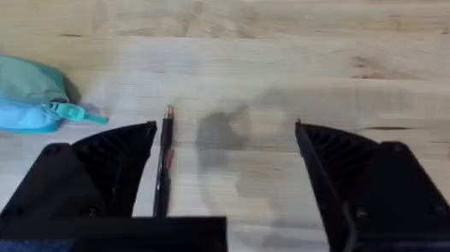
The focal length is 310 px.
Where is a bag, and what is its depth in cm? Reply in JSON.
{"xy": [4, 98], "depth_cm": 31.8}
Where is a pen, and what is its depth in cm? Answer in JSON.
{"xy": [162, 165], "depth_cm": 38.2}
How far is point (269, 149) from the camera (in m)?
0.38
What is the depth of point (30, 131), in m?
0.38
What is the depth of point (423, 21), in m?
0.37
